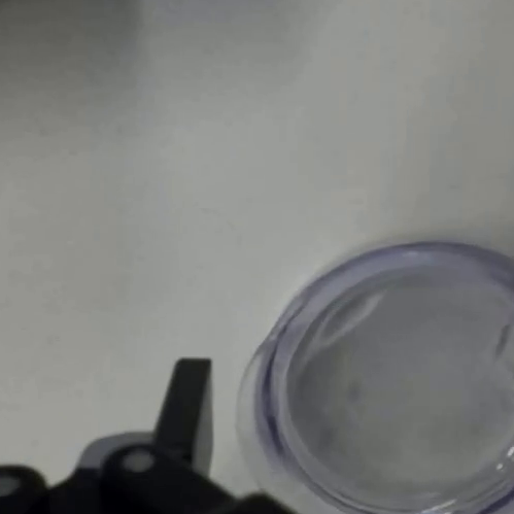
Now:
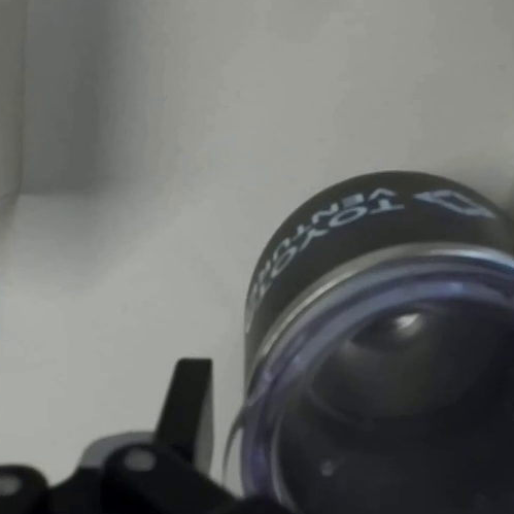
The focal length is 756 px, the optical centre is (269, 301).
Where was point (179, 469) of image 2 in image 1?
on the gripper
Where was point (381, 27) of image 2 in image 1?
out of view
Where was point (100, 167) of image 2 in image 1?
out of view
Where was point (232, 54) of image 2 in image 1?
out of view
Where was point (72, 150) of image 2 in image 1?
out of view
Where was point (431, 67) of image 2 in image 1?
out of view
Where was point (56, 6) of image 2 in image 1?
out of view
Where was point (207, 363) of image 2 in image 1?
on the gripper
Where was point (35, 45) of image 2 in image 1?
out of view
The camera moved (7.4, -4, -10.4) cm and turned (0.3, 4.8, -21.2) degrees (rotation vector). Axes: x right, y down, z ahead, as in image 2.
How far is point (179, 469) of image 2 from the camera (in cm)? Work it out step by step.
Match in image 1: it moves with the camera, so can't triangulate
Estimated depth ≈ 11.3 cm
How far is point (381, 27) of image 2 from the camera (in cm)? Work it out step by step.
Match in image 1: out of view, so can't triangulate
Estimated depth ≈ 23.8 cm
